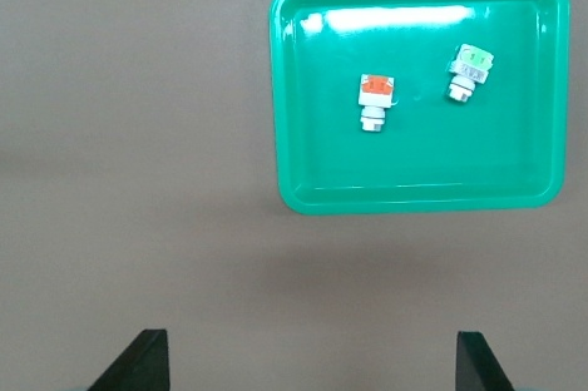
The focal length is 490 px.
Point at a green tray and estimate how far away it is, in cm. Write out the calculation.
Position in the image: (487, 152)
Edges: (273, 98), (565, 89)
Apparent size = sqrt((565 - 273)**2 + (98 - 89)**2) = 292 px
Physical size ~ 33.3 cm
Depth = focal length * physical size / apparent size = 490 * 33.3 / 292 = 55.9 cm
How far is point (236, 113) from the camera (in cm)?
58.3
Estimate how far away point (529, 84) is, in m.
0.576
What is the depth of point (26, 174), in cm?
59.6
